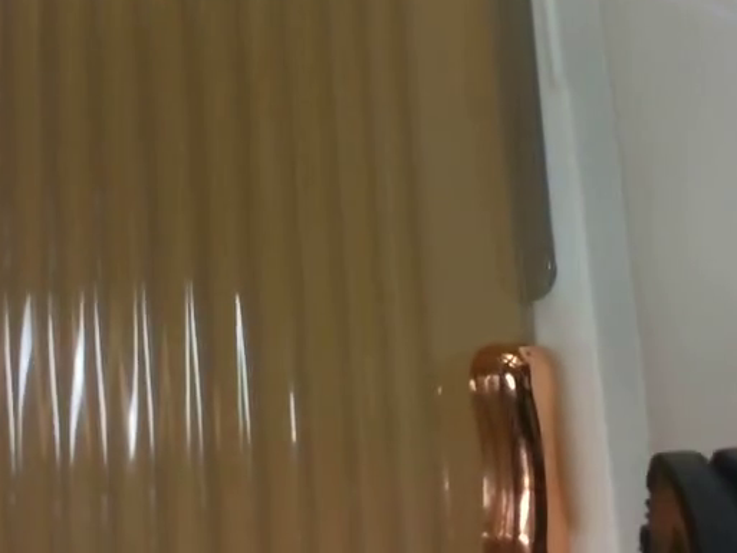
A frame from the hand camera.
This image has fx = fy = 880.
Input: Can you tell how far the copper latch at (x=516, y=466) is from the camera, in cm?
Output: 16.5 cm
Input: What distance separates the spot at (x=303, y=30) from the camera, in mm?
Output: 181 mm
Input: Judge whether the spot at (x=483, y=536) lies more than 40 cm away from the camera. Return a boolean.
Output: False
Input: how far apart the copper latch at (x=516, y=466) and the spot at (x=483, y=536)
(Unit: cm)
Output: 1.5 cm
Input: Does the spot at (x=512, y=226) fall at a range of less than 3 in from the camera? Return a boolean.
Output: False
